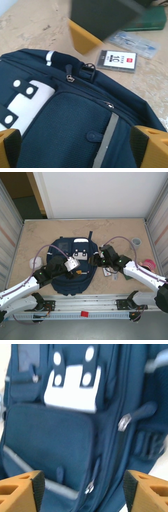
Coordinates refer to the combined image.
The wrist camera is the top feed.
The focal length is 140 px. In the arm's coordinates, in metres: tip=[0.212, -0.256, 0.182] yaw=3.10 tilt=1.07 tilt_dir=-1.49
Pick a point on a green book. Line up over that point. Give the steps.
Green book: pixel (147, 19)
Going straight down, the gripper lands at: (89, 152)
Error right in the picture: about 0.163 m
Error up in the picture: about 0.307 m
Picture right, in the arm's axes = (cos(yaw), sin(yaw)) = (cos(3.10), sin(3.10)) = (-0.999, 0.042)
Picture up, in the arm's axes = (-sin(yaw), cos(yaw)) = (-0.042, -0.999)
Move = error right * picture right + error up * picture up = 0.163 * (-0.999, 0.042) + 0.307 * (-0.042, -0.999) = (-0.176, -0.300) m
New position = tip + move = (0.212, -0.256) + (-0.176, -0.300) = (0.036, -0.556) m
Length of the move = sqrt((-0.176)^2 + (-0.300)^2) = 0.348 m
Lined up before the move (within 0.02 m)? 0.348 >= 0.02, so no
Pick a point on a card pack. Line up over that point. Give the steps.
Card pack: pixel (117, 61)
Going straight down, the gripper lands at: (89, 152)
Error right in the picture: about 0.069 m
Error up in the picture: about 0.194 m
Picture right, in the arm's axes = (cos(yaw), sin(yaw)) = (cos(3.10), sin(3.10)) = (-0.999, 0.042)
Picture up, in the arm's axes = (-sin(yaw), cos(yaw)) = (-0.042, -0.999)
Move = error right * picture right + error up * picture up = 0.069 * (-0.999, 0.042) + 0.194 * (-0.042, -0.999) = (-0.077, -0.191) m
New position = tip + move = (0.212, -0.256) + (-0.077, -0.191) = (0.135, -0.447) m
Length of the move = sqrt((-0.077)^2 + (-0.191)^2) = 0.206 m
Lined up before the move (within 0.02 m)? 0.206 >= 0.02, so no
